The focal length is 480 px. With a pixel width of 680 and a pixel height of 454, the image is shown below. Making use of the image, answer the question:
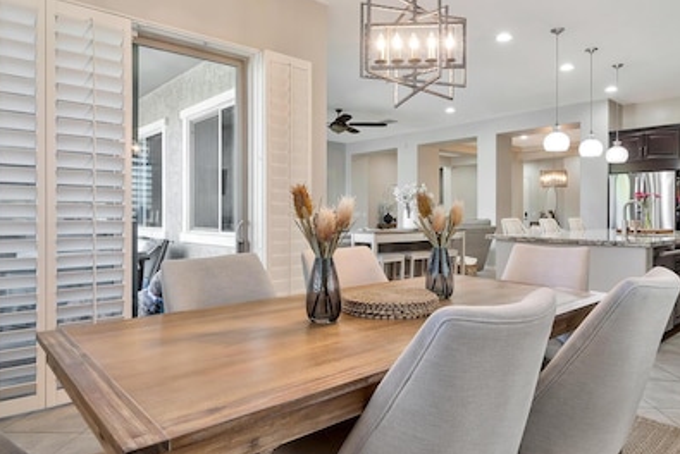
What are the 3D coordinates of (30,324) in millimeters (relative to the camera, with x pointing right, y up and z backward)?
(-1630, -514, -2661)

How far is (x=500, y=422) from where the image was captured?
3.34 feet

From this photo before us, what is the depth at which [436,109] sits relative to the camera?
7.69m

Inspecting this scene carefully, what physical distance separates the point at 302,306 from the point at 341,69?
4.38 metres

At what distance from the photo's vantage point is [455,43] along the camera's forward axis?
206 centimetres

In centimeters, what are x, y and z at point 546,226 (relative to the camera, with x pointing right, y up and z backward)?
(253, 1, -565)

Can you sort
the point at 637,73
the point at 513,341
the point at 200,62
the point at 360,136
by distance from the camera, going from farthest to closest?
the point at 360,136
the point at 637,73
the point at 200,62
the point at 513,341

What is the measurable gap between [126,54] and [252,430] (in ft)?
8.74

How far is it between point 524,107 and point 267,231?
18.2ft

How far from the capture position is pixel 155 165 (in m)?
3.55

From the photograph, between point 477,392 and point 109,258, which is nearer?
point 477,392

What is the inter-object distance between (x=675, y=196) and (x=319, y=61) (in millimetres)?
5588

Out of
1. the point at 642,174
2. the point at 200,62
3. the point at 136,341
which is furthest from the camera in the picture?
the point at 642,174

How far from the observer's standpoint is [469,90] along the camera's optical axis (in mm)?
6502

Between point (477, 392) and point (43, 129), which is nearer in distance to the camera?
point (477, 392)

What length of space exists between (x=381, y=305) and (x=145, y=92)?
8.22 feet

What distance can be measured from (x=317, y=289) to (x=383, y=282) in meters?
0.87

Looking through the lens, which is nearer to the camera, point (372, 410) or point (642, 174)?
point (372, 410)

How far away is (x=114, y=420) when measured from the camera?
93 centimetres

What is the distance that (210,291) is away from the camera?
216 centimetres

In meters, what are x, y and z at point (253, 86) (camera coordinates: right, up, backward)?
(-0.62, 1.04, -3.56)

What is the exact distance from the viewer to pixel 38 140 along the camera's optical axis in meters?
2.66

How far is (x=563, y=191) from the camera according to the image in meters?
11.8
